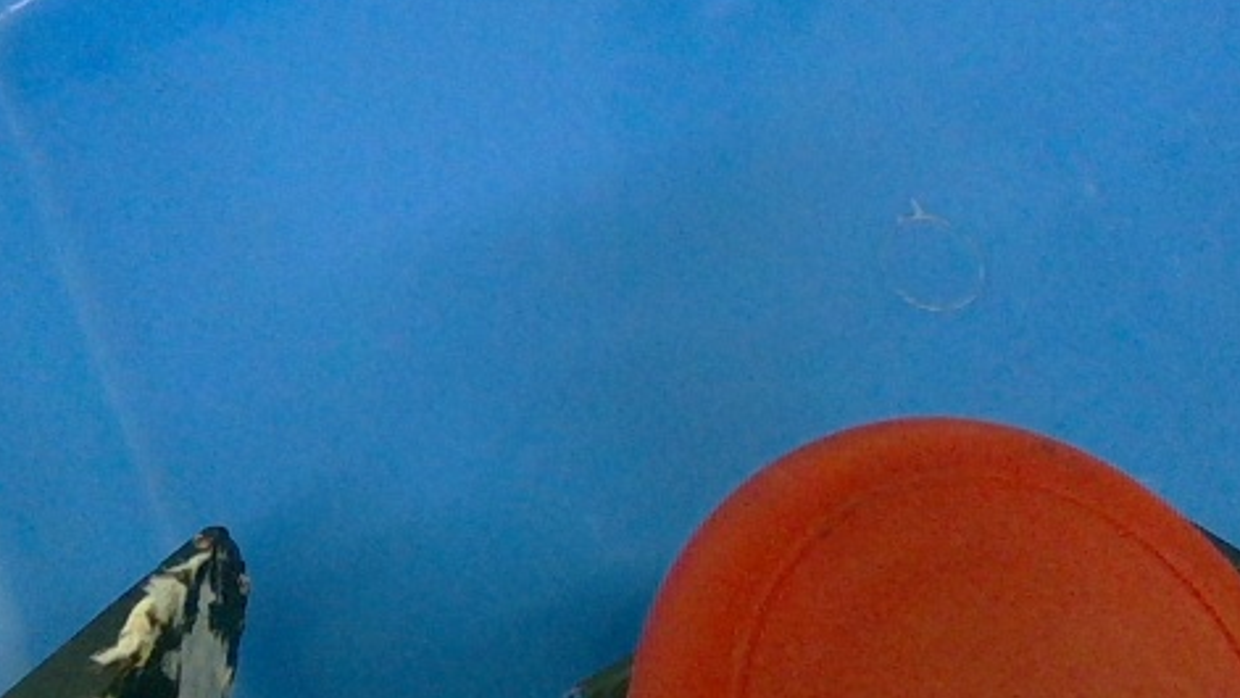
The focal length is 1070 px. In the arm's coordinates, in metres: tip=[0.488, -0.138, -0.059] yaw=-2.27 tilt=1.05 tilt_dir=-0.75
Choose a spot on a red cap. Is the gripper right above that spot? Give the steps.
Red cap: pixel (993, 691)
Going straight down, the gripper lands at: (687, 561)
Offset right in the picture ≈ 0.013 m
Offset up in the picture ≈ -0.018 m
Picture right, in the arm's axes = (cos(yaw), sin(yaw)) = (cos(-2.27), sin(-2.27)) = (-0.644, -0.765)
Picture up, in the arm's axes = (-sin(yaw), cos(yaw)) = (0.765, -0.644)
Move = offset right · picture right + offset up · picture up = 0.013 · (-0.644, -0.765) + (-0.018) · (0.765, -0.644) = (-0.022, 0.002) m
Goal = tip + move = (0.488, -0.138) + (-0.022, 0.002) = (0.466, -0.136) m
Distance to move = √((-0.022)² + 0.002²) = 0.022 m
Lined up (within 0.02 m)? 0.022 ≥ 0.02, so no
